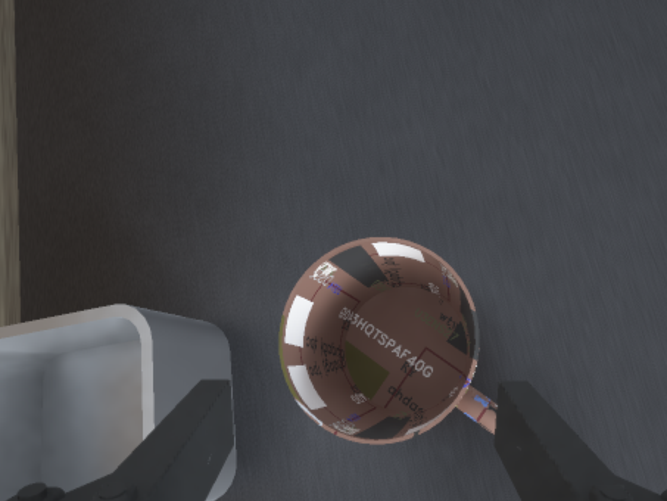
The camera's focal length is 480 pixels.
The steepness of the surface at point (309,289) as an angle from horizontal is 87 deg.
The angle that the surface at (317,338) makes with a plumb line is 7 deg.
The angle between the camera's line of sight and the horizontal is 65 deg.
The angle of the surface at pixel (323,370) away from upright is 7 deg.
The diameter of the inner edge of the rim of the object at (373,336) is 9.0 cm.
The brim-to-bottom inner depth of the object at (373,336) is 7.2 cm.
